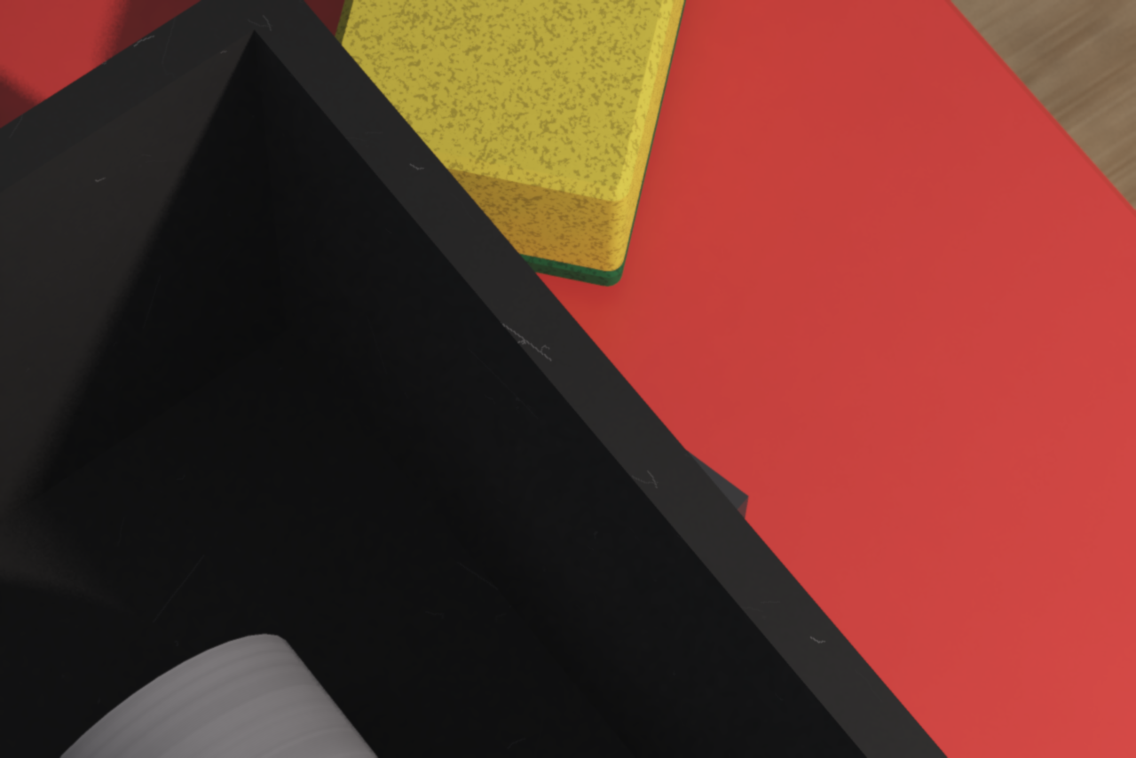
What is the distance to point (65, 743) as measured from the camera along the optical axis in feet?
2.27

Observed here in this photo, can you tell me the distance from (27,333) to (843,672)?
0.17m

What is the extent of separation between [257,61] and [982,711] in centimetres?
18.9

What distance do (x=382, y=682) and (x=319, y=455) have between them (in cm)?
4.8

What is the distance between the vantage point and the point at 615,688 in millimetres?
675

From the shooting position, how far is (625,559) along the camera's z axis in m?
0.62

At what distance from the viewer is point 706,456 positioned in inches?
28.41

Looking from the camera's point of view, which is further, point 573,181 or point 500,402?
point 573,181

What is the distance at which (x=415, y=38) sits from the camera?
713mm

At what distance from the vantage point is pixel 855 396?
0.73m

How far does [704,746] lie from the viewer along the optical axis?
2.121ft

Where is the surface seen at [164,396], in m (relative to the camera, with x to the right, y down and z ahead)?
(-0.077, 0.003, 0.714)

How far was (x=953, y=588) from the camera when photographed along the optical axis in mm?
711

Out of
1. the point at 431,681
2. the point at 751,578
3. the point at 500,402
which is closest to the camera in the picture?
the point at 751,578

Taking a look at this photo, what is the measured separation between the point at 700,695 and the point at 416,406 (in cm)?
8.4

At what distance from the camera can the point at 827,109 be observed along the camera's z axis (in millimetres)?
754

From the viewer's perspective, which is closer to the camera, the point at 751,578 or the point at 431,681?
the point at 751,578

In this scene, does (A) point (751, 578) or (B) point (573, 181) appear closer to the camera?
(A) point (751, 578)

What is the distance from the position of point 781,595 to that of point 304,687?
0.345 ft

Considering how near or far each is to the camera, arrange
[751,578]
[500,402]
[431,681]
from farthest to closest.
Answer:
[431,681] > [500,402] > [751,578]

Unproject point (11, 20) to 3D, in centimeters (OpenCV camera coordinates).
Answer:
(-11.4, -7.3, 75.9)

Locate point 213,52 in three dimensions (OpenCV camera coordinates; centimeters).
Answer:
(-5.9, -5.4, 61.9)

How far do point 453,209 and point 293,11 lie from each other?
0.150 ft
